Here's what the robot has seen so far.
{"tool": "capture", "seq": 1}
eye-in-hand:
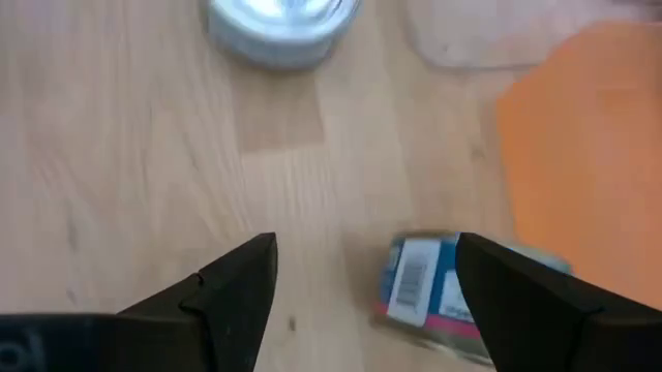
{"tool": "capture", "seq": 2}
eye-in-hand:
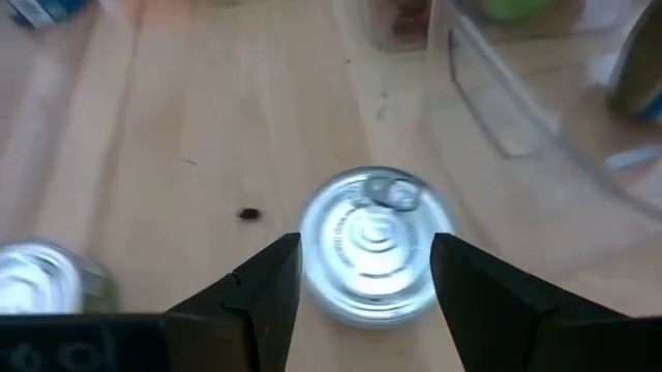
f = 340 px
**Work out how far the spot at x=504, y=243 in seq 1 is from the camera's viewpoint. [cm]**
Somewhere near 20.7 cm.

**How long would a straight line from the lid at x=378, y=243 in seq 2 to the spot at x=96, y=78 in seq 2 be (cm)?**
Estimated: 29.3 cm.

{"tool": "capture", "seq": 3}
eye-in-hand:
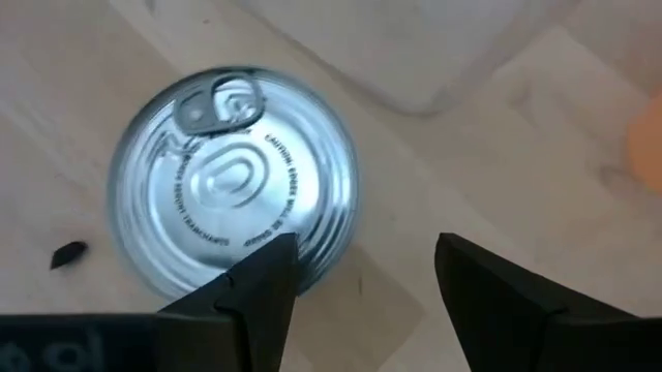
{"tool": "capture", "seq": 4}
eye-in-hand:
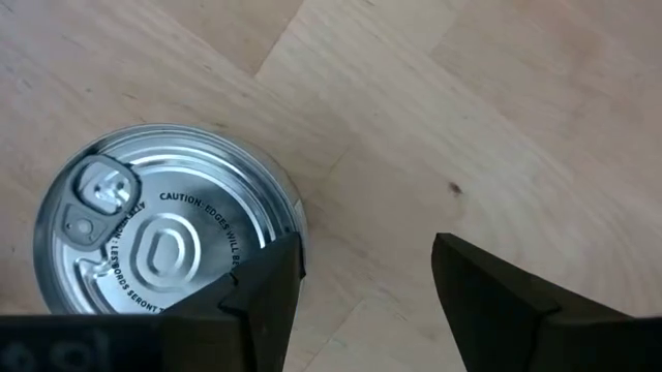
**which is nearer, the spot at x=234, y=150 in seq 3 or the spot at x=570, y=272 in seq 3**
It looks like the spot at x=234, y=150 in seq 3 is nearer.

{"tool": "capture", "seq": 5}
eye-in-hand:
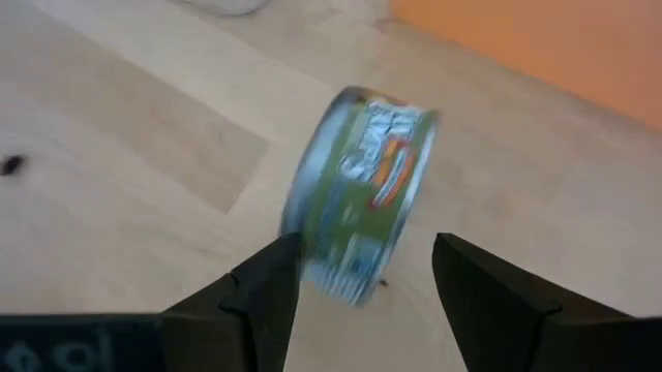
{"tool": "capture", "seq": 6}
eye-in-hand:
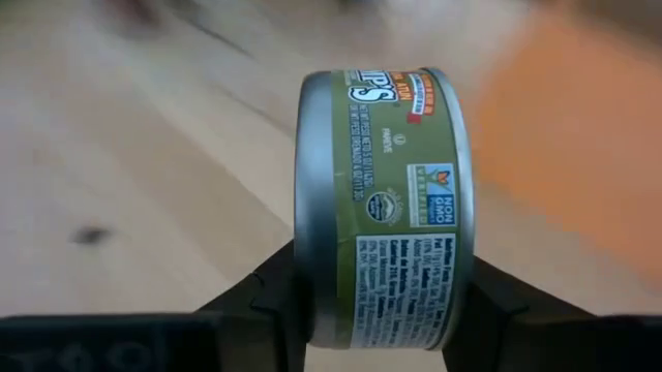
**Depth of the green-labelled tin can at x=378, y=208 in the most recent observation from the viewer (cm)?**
6.8 cm from the camera.

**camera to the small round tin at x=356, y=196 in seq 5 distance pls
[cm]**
Roughly 9.8 cm.

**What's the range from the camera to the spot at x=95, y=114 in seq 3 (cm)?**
Estimated at 14.9 cm.

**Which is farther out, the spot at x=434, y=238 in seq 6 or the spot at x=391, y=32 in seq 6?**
It's the spot at x=391, y=32 in seq 6.

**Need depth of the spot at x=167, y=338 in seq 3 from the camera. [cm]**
Around 3.8 cm.

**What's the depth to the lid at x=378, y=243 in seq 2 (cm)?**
I'd estimate 16.5 cm.

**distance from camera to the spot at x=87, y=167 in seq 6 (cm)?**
Depth: 23.9 cm.

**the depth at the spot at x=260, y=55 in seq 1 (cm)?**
16.2 cm.

